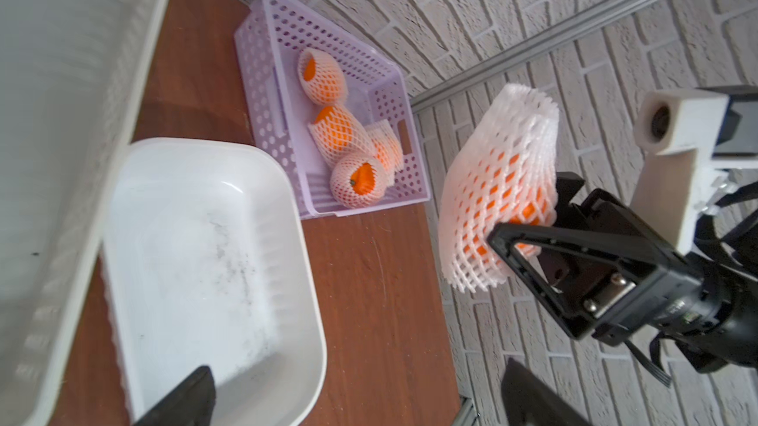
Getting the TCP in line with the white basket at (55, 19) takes 9.8in left and 4.2in up.
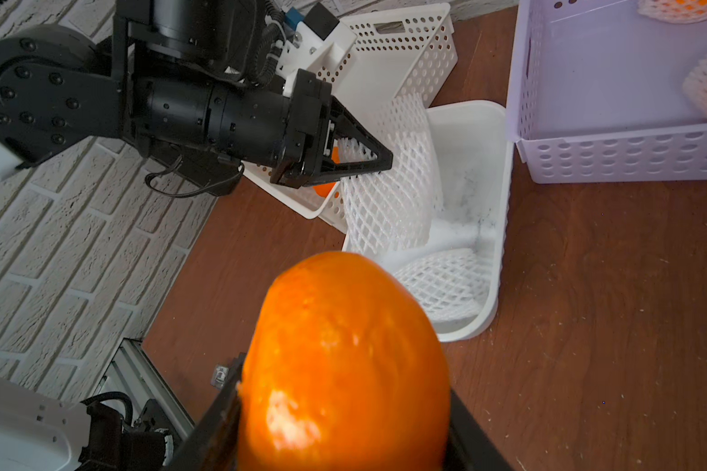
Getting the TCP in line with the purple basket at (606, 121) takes 10.7in right and 0.8in up.
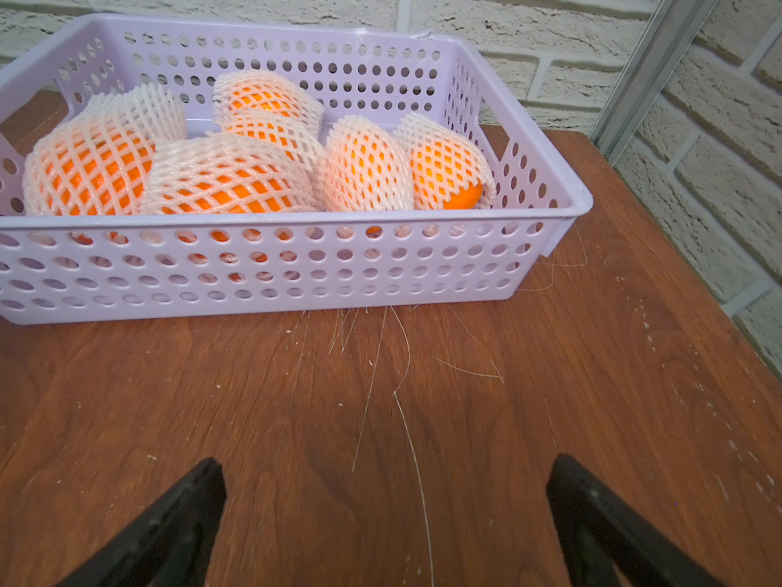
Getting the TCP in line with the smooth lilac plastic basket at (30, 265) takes 6.7in left and 1.1in up.
